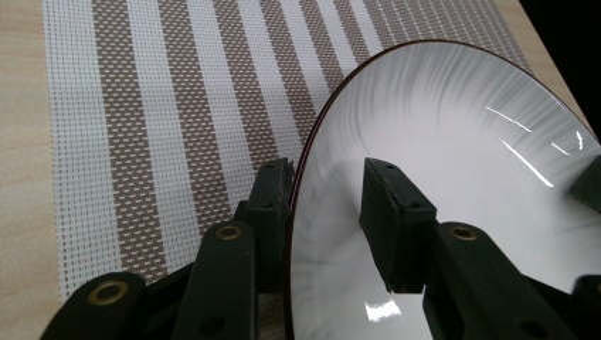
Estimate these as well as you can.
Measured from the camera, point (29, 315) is 7.7 centimetres away.
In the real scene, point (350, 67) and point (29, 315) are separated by 15.1 centimetres, point to point.
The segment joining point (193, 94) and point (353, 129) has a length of 6.1 centimetres.
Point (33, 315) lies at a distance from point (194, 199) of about 4.9 centimetres.
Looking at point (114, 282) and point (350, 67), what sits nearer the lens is point (114, 282).
